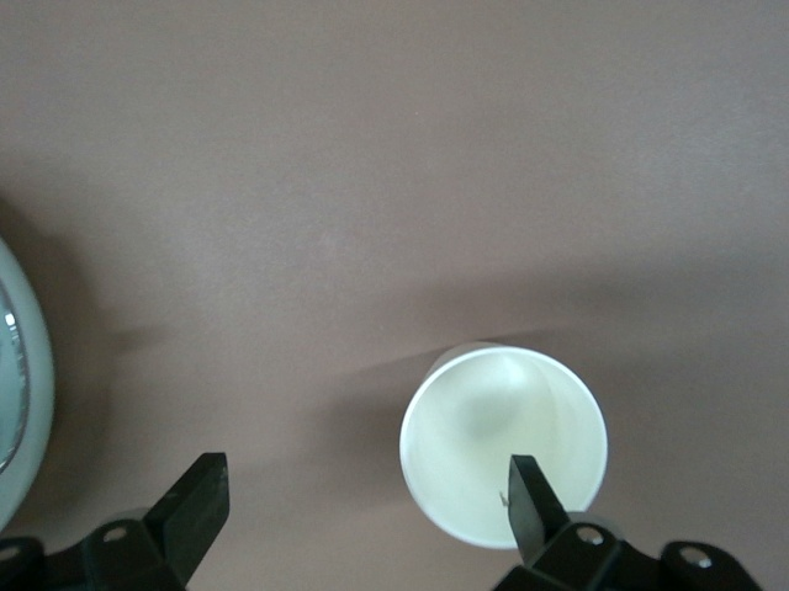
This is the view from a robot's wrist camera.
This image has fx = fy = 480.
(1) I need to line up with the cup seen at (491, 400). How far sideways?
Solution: 6.0cm right.
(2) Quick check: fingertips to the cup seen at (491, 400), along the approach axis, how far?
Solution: Around 9.3cm forward.
